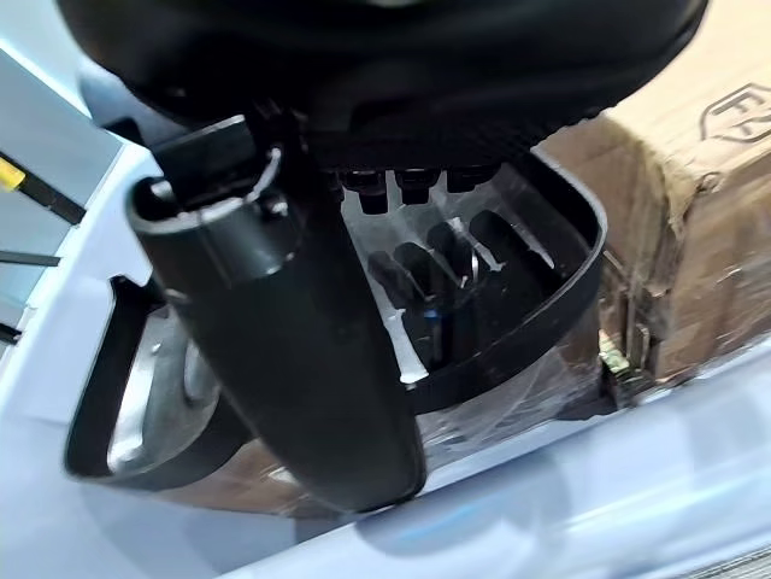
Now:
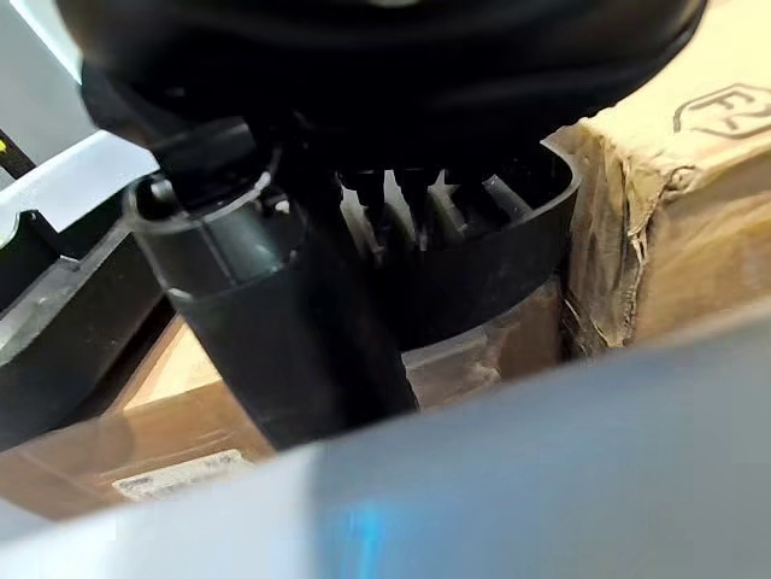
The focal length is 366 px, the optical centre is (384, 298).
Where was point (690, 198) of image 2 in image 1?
[717, 193]
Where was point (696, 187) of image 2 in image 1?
[722, 187]
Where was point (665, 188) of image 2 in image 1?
[697, 189]
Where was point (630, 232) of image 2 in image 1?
[670, 220]
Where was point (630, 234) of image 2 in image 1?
[670, 222]
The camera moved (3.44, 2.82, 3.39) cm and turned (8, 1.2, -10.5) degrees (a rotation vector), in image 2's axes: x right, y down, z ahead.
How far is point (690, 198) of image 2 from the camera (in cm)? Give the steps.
In image 1: (717, 193)
Lens distortion: small
Corrected for the turn = (717, 193) rotated by (-8, -1.2, 10.5) degrees = (706, 306)
Parallax in y = 306 - 198 = 108 px
Pixels from centre = 306 - 298 = 8 px
Depth = (focal length · move down - pixels from centre · move ahead) / parallax = (366 · 2.82 - 8 · 3.39) / 108 = (1032.12 - 27.12) / 108 = 1005 / 108 = 9.3 cm
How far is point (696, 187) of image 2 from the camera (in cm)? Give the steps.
In image 1: (722, 187)
Lens distortion: small
Corrected for the turn = (722, 187) rotated by (-8, -1.2, 10.5) degrees = (711, 302)
Parallax in y = 302 - 187 = 115 px
Pixels from centre = 302 - 298 = 4 px
Depth = (focal length · move down - pixels from centre · move ahead) / parallax = (366 · 2.82 - 4 · 3.39) / 115 = (1032.12 - 13.56) / 115 = 1018.56 / 115 = 8.9 cm
